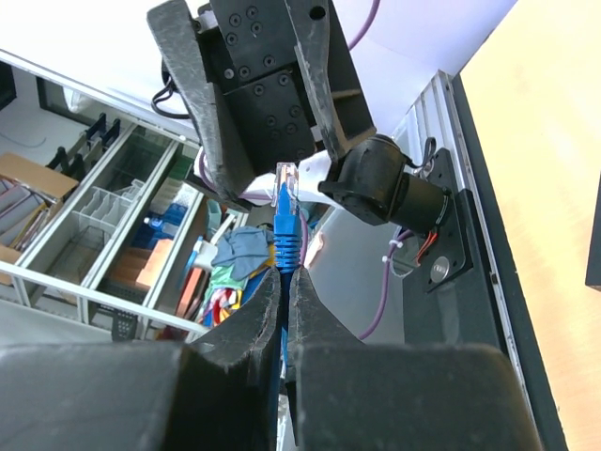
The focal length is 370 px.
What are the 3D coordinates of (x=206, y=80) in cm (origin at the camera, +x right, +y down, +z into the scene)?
(-4.4, -6.7, 16.8)

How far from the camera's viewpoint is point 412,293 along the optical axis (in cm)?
44.6

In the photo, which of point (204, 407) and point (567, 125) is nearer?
point (204, 407)

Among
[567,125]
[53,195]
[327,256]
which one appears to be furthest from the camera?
[53,195]

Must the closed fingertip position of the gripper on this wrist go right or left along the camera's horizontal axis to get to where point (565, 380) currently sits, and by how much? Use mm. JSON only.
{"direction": "right", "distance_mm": 177}

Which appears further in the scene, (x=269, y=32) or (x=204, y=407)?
(x=269, y=32)

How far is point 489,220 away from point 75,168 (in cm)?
223.8

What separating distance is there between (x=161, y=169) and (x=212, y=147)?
7.523 feet

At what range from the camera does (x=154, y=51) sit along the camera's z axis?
616mm

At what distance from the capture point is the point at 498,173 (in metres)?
0.377

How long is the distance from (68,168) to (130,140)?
0.436 meters

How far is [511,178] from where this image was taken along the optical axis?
1.168ft

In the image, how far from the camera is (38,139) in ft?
6.930

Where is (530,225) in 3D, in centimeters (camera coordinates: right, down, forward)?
(19.4, -0.3, 31.3)

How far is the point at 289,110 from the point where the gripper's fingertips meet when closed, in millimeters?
98

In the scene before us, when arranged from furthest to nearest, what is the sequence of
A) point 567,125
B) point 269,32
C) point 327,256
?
point 327,256
point 567,125
point 269,32

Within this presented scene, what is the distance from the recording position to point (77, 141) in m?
2.187

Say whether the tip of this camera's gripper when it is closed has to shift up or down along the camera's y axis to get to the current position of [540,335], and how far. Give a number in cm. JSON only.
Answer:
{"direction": "down", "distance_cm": 5.9}

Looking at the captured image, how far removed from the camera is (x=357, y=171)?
0.391m

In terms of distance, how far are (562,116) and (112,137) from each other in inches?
98.13

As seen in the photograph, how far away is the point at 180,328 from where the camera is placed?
5.694 ft

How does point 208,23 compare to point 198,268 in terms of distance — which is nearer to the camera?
point 208,23

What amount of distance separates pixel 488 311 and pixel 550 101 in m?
0.202

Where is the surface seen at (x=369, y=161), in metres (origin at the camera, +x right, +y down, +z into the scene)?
(0.071, -0.070, 0.391)

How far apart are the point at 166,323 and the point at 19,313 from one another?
745mm

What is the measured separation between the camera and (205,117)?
15.3cm

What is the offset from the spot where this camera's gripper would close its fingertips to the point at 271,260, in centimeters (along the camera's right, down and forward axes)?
(-14.0, 13.6, 162.8)
